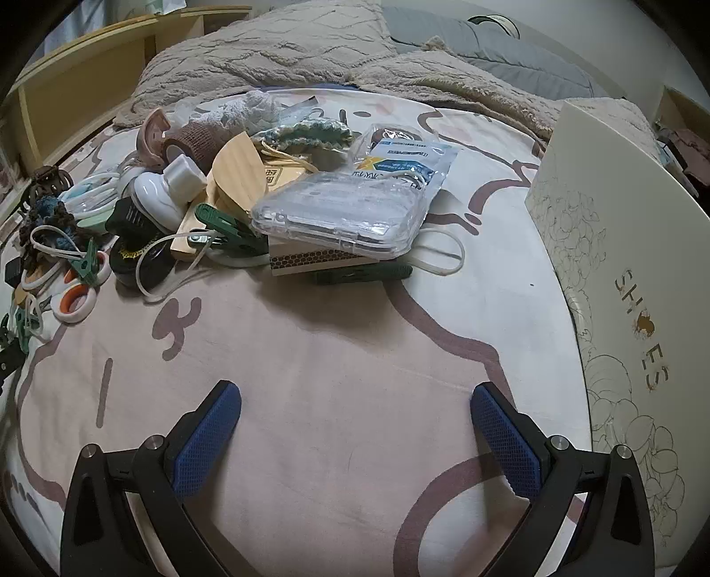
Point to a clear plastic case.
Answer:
(342, 218)

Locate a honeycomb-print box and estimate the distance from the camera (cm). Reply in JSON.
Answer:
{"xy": [320, 260], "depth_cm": 12.2}

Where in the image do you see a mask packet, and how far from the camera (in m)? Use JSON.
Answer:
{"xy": [408, 164], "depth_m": 0.165}

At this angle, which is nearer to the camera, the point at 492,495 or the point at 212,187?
the point at 492,495

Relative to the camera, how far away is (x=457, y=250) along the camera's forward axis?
16.2 cm

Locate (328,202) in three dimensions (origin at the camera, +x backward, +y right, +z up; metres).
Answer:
(-0.120, -0.013, 0.048)

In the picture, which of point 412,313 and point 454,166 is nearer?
point 412,313

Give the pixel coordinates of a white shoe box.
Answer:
[621,275]

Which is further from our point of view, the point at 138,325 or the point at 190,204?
the point at 190,204

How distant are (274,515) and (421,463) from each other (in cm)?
6.0

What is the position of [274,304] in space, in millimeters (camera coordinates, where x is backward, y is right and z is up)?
(-131, -41, 1)

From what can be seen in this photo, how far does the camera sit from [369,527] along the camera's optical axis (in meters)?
0.077

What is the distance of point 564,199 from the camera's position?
0.498ft

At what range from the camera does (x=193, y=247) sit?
13.4 cm

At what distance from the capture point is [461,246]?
16.4cm

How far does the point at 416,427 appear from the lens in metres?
0.102

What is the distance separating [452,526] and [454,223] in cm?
17.8

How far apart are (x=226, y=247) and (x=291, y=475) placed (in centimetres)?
12.1

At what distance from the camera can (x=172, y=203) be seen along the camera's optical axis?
0.127 meters

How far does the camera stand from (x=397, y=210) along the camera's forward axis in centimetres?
11.8

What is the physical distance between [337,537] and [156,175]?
0.206 metres
